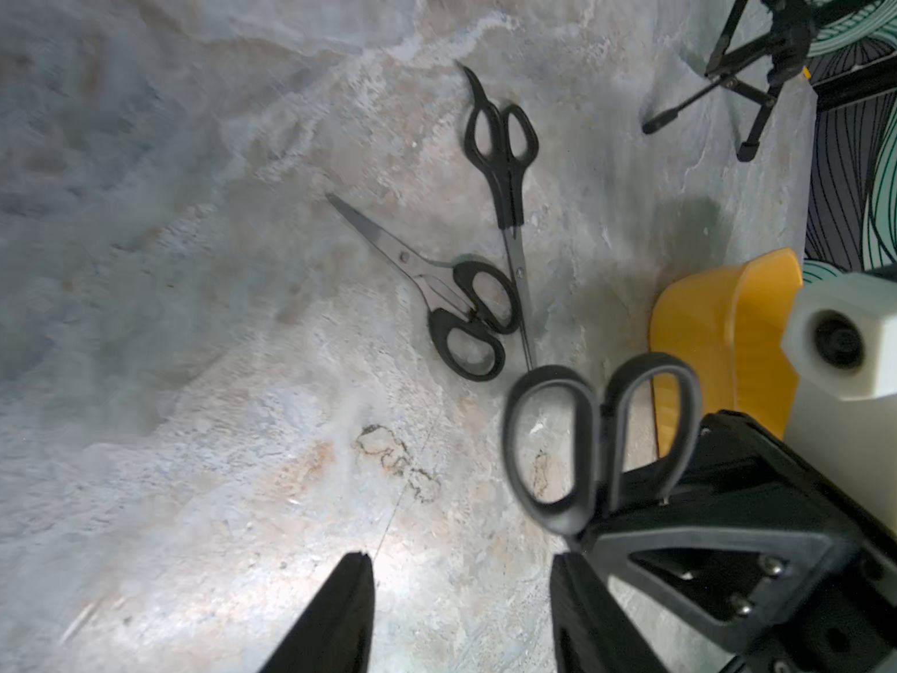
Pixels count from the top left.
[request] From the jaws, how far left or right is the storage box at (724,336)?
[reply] right 7.1 inches
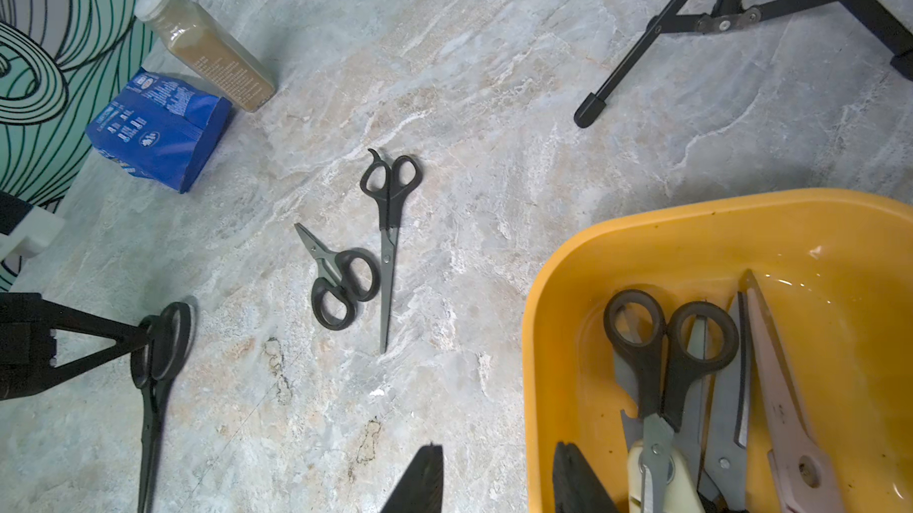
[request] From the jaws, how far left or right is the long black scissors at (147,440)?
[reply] left 11.3 inches
